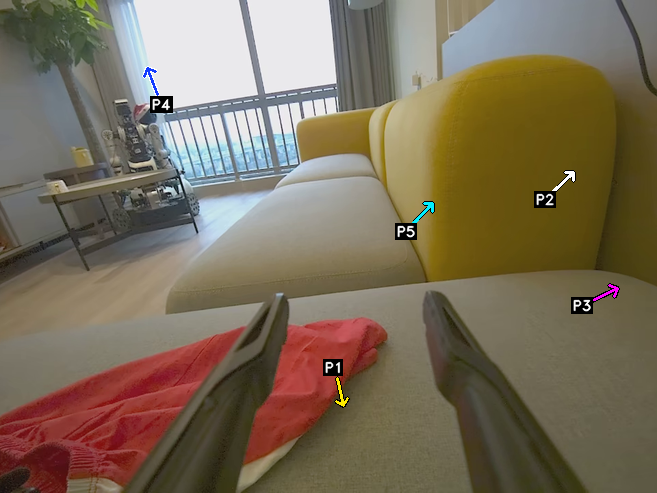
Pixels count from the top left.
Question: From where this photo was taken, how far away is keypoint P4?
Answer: roughly 3202 mm

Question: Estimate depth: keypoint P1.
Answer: roughly 293 mm

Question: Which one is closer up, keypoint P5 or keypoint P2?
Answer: keypoint P2

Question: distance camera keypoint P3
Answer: roughly 412 mm

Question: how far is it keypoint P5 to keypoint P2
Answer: roughly 218 mm

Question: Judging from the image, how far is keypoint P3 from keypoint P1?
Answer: roughly 390 mm

